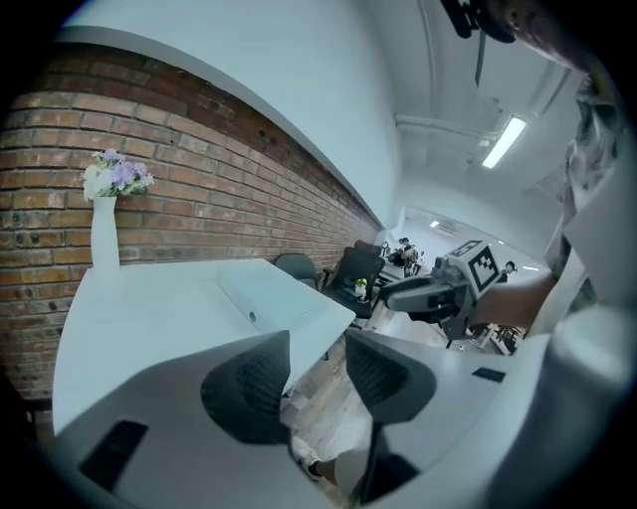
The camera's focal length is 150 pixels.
### Out of the surface at column 184, row 191 and the surface at column 441, row 322, which is closer in? Tell me briefly.
Looks like the surface at column 441, row 322.

### please estimate depth for the surface at column 359, row 255
Round it. Tell me briefly.
72in or so.

### How far does the surface at column 305, row 238 lie from the point of view of this shot? Round it. Tell me briefly.
46in, roughly.

### checking depth order, the surface at column 426, row 254 or the surface at column 366, row 335 nearer the camera? Tell me briefly.
The surface at column 366, row 335, I think.

### Estimate how far the surface at column 338, row 196 lies from the surface at column 184, row 191 in the physical scene. Round it. Tell me briefly.
It comes to 48in.

